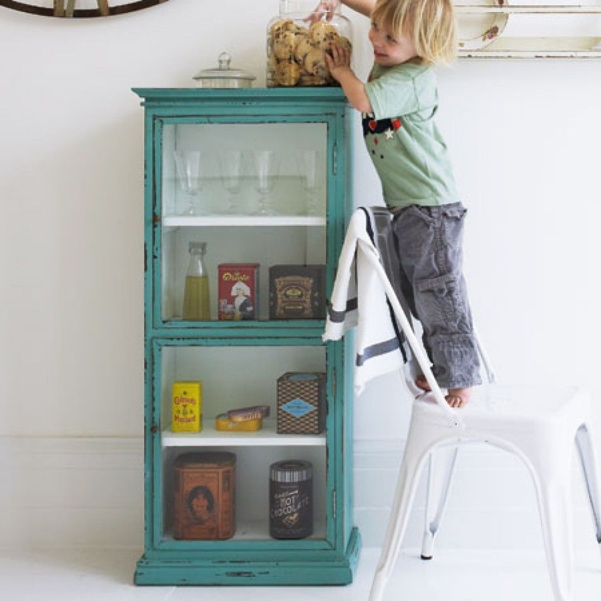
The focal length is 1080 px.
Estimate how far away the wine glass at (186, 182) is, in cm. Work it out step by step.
Edges: (188, 150), (190, 215)
Physical size ≈ 16.0 cm
Size in pixels = √((190 - 188)² + (215 - 150)²) = 65 px
Distance from the camera = focal length × physical size / size in pixels = 1080 × 16.0 / 65 = 265.8 cm
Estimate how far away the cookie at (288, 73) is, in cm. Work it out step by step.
Edges: (274, 73), (300, 73)
Physical size ≈ 6.2 cm
Size in pixels = 300 - 274 = 26 px
Distance from the camera = focal length × physical size / size in pixels = 1080 × 6.2 / 26 = 257.5 cm
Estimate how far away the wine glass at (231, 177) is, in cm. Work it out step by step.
Edges: (231, 149), (231, 214)
Physical size ≈ 15.7 cm
Size in pixels = 214 - 149 = 65 px
Distance from the camera = focal length × physical size / size in pixels = 1080 × 15.7 / 65 = 260.9 cm
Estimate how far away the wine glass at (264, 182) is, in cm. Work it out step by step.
Edges: (265, 149), (265, 215)
Physical size ≈ 16.0 cm
Size in pixels = 215 - 149 = 66 px
Distance from the camera = focal length × physical size / size in pixels = 1080 × 16.0 / 66 = 261.8 cm
